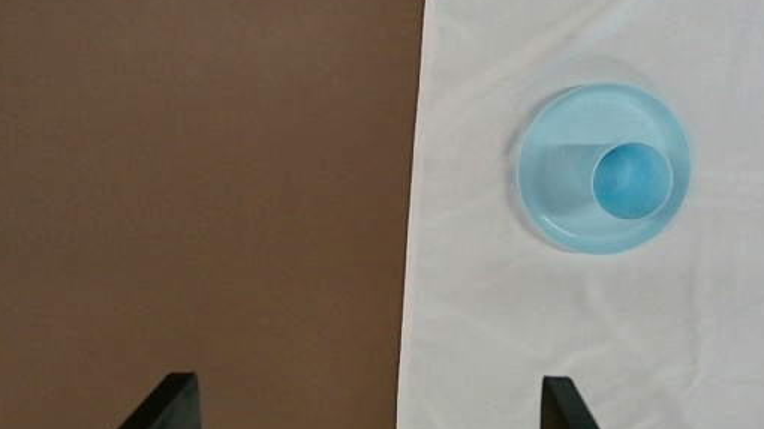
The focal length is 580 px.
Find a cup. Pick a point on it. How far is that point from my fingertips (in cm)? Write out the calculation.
Where the fingertips would meet: pixel (369, 409), depth ~ 16.4 cm
Cup: pixel (629, 179), depth ~ 60.7 cm
Forward = object depth - fingertip depth = 60.7 - 16.4 = 44.3 cm
Right of the fingertips ~ 24.5 cm
Down from the fingertips ~ -7.3 cm
Distance = sqrt(forward**2 + right**2 + down**2) = sqrt(44.3**2 + 24.5**2 + (-7.3)**2) = 51.1 cm
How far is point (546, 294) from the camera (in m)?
0.658
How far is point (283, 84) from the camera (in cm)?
63.2
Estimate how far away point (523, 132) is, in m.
0.631
